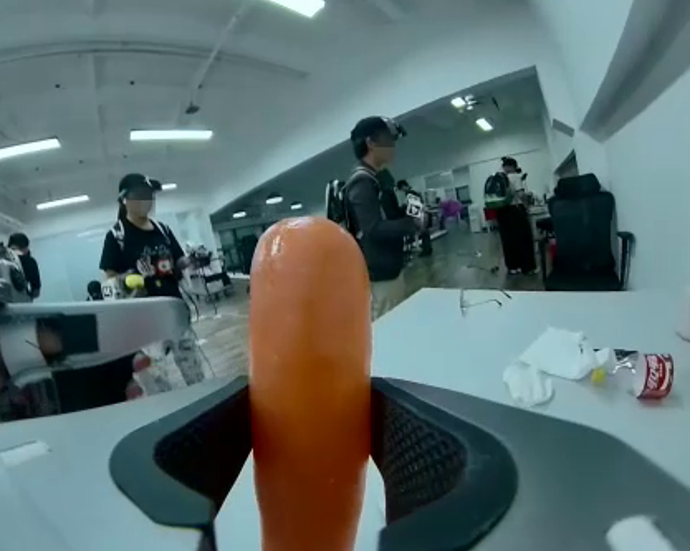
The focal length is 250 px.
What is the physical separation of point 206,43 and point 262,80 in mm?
1090

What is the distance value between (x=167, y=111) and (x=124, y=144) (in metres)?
1.267

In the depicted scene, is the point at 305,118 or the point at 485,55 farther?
the point at 305,118

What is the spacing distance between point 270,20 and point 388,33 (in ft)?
4.102

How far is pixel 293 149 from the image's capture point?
3.259 metres

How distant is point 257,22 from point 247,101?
1638mm

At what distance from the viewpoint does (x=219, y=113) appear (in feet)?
10.438

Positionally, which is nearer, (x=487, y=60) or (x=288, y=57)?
(x=487, y=60)

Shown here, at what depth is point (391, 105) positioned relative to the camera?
226.3 cm

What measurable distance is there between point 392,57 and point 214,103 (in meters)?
2.617

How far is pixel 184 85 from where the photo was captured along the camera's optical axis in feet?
7.515

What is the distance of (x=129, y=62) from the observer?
4.938 ft

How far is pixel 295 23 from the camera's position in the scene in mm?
1781

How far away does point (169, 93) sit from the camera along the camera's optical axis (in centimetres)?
232.4

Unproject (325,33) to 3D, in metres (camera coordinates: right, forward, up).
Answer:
(-0.134, 2.019, 2.630)

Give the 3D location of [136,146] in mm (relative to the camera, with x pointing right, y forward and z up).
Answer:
(-3715, 3208, 2280)

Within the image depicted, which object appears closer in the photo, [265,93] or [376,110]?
[376,110]

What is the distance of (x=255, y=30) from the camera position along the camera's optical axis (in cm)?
173.2

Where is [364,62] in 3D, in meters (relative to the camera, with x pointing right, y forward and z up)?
(0.294, 2.247, 2.374)

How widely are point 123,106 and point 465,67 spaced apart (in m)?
4.173

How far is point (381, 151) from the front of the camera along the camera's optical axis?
1193 mm
